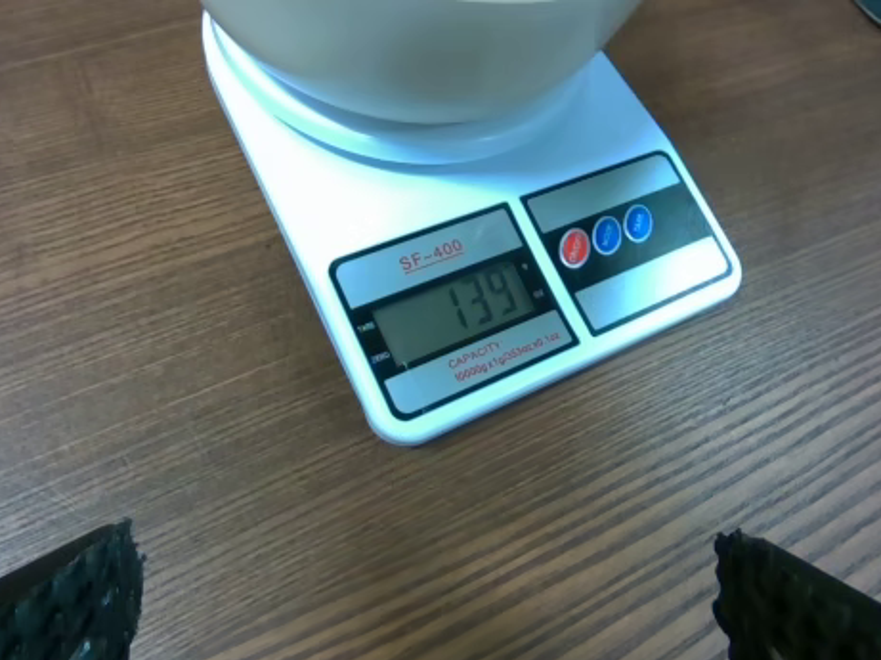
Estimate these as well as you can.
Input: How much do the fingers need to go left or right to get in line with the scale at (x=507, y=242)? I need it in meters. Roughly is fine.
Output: Should be 0.02 m right.
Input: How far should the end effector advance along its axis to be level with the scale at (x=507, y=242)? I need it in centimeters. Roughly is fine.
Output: 13 cm or so.
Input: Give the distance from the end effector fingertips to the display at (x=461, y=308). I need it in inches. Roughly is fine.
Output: Close to 5 in.
